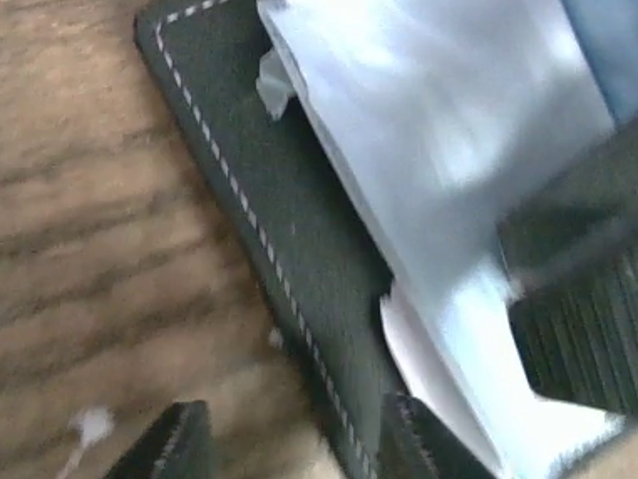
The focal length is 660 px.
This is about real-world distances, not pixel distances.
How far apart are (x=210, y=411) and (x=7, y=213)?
0.044 meters

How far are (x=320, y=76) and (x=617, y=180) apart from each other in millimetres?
46

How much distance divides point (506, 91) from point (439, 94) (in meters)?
0.014

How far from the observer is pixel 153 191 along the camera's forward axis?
4.05 inches

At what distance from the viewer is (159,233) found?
10.3 cm

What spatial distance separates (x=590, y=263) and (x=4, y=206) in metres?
0.081

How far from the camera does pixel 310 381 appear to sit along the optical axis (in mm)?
108

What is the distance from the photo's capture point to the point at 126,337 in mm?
101

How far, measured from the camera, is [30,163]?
9.7cm

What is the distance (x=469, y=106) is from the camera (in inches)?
4.30

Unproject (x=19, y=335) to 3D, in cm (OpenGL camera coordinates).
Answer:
(-4.5, -1.4, -9.6)

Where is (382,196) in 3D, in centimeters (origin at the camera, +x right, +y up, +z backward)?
(1.0, 0.7, -10.2)

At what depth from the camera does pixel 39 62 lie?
0.097 m

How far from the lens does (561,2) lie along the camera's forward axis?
0.118m

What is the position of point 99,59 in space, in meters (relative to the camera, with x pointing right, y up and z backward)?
(-0.035, 0.028, -0.100)

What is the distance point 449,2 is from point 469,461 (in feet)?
0.238

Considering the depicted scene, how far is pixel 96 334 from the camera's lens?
10.0cm

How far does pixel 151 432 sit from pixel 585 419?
0.082m
